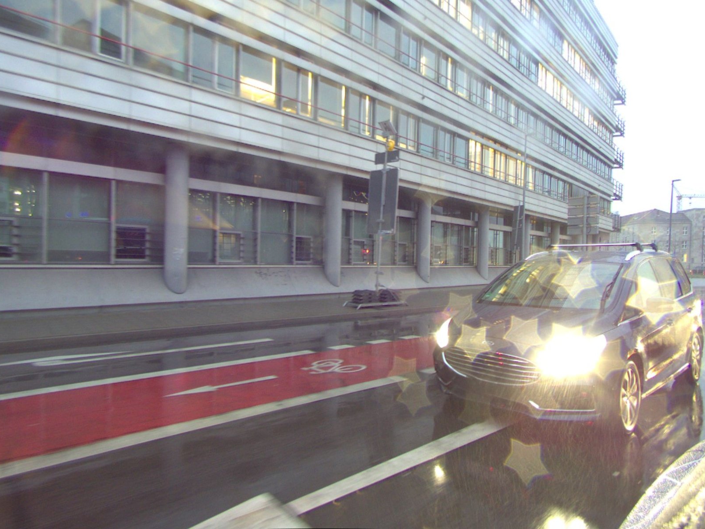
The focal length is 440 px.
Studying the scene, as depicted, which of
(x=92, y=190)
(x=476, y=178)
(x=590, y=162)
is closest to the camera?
(x=92, y=190)

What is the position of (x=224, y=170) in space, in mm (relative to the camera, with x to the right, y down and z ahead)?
(-4000, -2823, 13398)

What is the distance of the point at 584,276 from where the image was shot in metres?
6.92

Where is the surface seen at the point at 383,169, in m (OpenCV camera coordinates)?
(0.97, -2.94, 14.03)

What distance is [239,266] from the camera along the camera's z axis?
1362 cm

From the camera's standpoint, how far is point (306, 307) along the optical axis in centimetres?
1262

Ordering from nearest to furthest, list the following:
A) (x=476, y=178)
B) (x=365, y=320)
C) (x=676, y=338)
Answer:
1. (x=676, y=338)
2. (x=365, y=320)
3. (x=476, y=178)

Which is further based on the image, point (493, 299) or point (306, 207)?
point (306, 207)

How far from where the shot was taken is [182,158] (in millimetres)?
11546

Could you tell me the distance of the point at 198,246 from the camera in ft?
42.4

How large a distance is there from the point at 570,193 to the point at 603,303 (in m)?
32.3

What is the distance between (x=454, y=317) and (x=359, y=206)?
42.4ft

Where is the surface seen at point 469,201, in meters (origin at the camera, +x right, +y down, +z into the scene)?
(6.14, -3.19, 23.52)

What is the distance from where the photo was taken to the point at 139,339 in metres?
8.29

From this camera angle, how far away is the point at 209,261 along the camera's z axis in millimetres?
13130

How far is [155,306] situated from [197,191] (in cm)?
365

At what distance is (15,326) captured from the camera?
26.5ft

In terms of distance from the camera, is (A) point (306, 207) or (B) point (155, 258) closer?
(B) point (155, 258)

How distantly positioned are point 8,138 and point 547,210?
28.8 metres

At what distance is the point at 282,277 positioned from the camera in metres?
14.4

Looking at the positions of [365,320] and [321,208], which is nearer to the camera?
[365,320]

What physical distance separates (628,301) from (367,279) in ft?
42.4

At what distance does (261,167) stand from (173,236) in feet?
13.6
